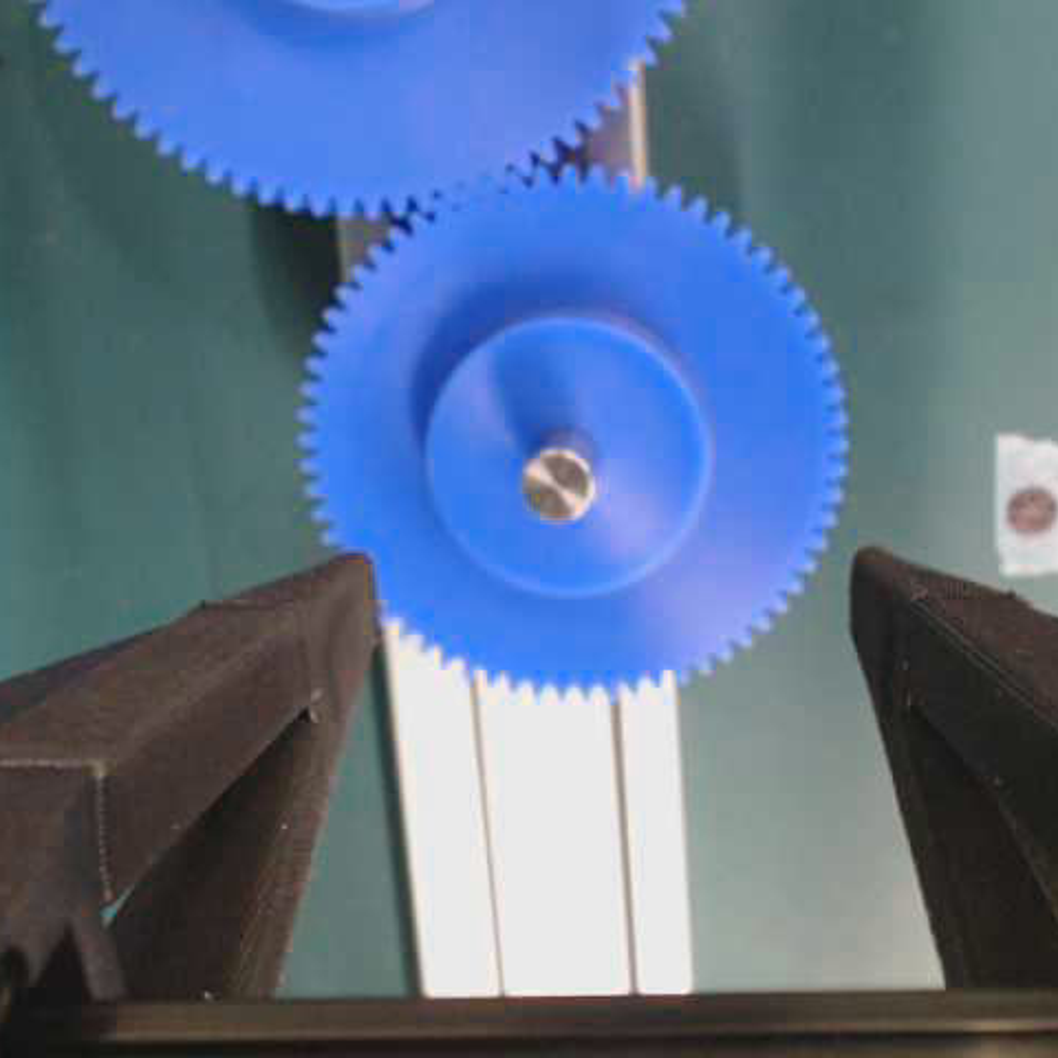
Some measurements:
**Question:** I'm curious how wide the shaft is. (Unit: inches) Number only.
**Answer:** 0.5

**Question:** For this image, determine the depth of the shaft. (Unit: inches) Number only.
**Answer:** 9.2

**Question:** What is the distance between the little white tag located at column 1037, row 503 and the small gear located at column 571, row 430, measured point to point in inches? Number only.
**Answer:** 4.8

